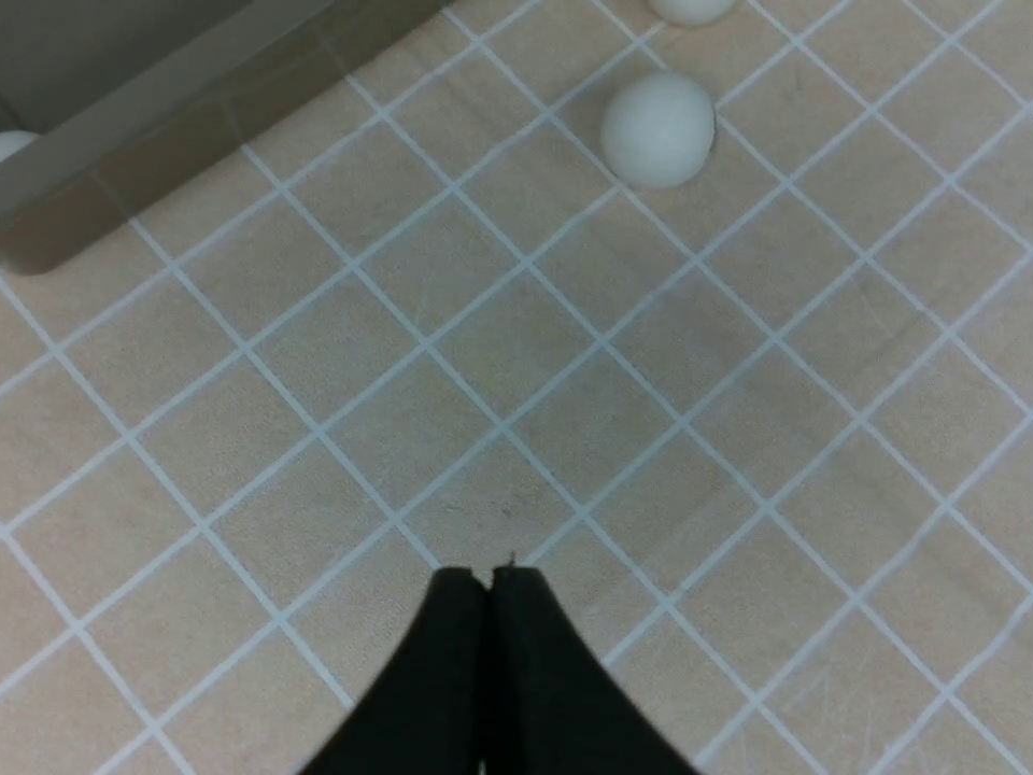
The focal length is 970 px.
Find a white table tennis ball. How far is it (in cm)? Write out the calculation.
Position in the image: (660, 111)
Edges: (652, 188), (663, 72)
Apparent size = √((663 - 652)² + (188 - 72)²) = 117 px
Physical size ≈ 3.9 cm
Depth = focal length · physical size / apparent size = 970 · 3.9 / 117 = 32.3 cm
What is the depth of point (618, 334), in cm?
34.2
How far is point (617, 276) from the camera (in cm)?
34.9
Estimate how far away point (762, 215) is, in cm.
35.9
